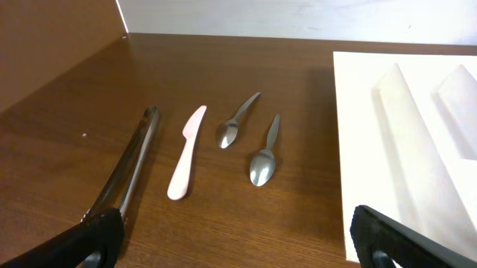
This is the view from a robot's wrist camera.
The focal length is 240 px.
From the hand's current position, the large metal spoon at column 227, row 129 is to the left.
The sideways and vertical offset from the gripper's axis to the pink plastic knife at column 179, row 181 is 67 millimeters left and 97 millimeters down.
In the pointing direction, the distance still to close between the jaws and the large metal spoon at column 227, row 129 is 225 millimeters.
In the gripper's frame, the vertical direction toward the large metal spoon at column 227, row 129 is down.
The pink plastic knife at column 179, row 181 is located 194 millimeters from the end effector's fingertips.
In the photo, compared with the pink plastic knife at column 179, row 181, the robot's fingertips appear lower.
